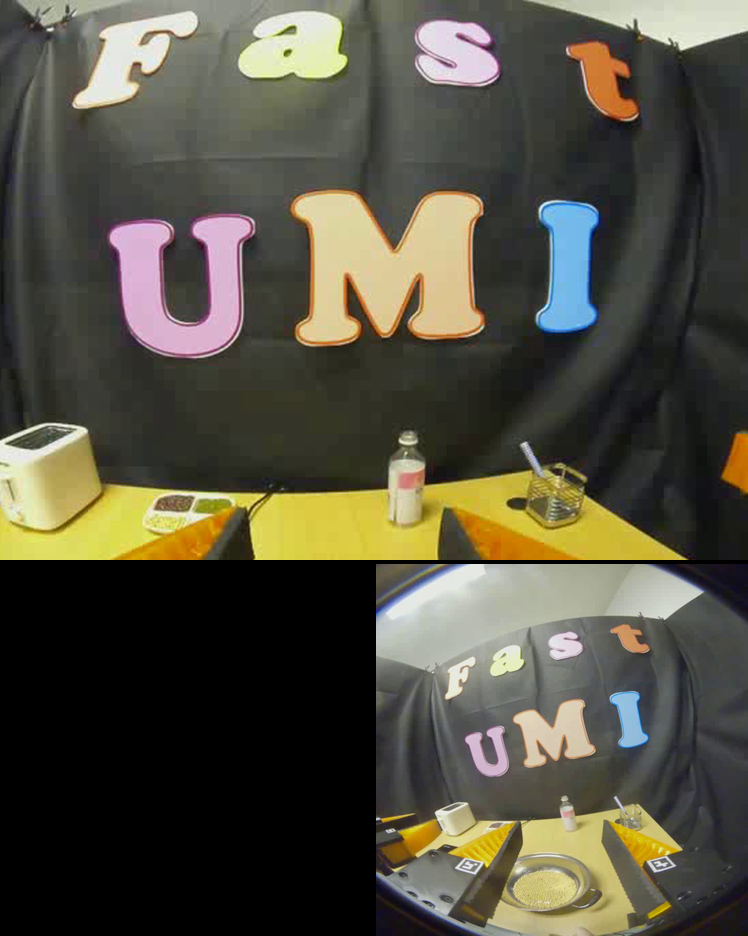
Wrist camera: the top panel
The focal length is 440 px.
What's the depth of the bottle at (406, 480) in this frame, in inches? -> About 23.1 in.
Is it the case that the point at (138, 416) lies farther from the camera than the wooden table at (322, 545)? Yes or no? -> yes
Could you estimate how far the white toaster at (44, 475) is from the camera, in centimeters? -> It's 45.5 cm away.
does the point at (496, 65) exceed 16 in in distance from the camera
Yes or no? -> yes
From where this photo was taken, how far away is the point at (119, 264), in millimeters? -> Close to 734 mm.
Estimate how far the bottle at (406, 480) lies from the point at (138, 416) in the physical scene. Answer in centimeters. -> Just about 53.4 cm.
